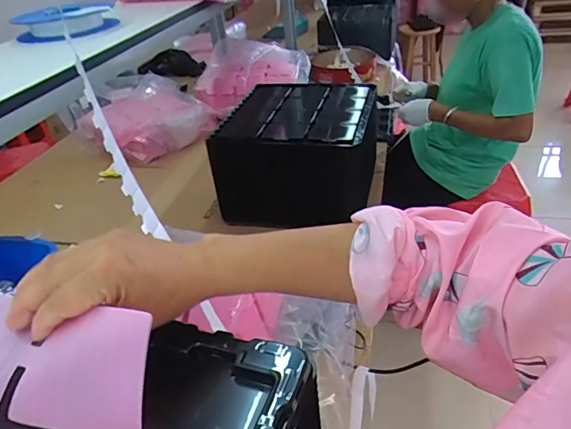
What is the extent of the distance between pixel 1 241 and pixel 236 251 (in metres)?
0.60

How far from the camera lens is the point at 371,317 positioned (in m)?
0.34

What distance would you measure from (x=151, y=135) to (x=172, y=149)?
0.09 m

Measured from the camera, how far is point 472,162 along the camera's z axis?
1.38 meters

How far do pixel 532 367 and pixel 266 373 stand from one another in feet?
0.50

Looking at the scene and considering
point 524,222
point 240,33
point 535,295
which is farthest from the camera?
point 240,33

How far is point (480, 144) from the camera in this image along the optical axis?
1350 millimetres

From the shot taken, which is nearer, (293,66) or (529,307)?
(529,307)

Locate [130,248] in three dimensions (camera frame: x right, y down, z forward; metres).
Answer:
(-0.098, 0.022, 0.284)

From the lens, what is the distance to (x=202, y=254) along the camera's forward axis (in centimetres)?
30.7

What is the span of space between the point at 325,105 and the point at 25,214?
883 mm

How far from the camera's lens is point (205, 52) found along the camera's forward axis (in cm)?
204.4

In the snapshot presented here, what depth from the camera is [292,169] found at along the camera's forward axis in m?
1.01

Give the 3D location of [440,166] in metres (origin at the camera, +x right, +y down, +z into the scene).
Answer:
(0.487, -0.151, 1.416)

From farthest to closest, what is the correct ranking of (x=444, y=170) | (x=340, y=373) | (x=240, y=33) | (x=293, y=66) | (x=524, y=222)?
(x=240, y=33) → (x=293, y=66) → (x=444, y=170) → (x=340, y=373) → (x=524, y=222)

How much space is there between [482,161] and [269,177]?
27.42 inches

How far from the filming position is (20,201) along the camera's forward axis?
1.29 metres

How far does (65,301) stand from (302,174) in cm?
77.5

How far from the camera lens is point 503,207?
1.119 feet

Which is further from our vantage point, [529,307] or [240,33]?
[240,33]

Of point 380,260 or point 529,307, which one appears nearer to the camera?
point 529,307

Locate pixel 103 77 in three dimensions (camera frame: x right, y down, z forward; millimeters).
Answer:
(-628, -472, 1557)

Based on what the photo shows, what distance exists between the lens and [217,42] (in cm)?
193.0
